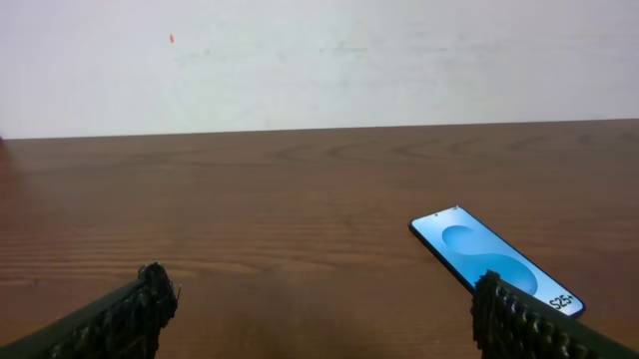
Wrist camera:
**The phone: still ahead of the fingertips after they advance 0.082 m in the direction they face? Yes or no?**
yes

**Sideways, where's the phone compared to the fingertips? Use metres. A rough figure will do.**
right 0.15 m

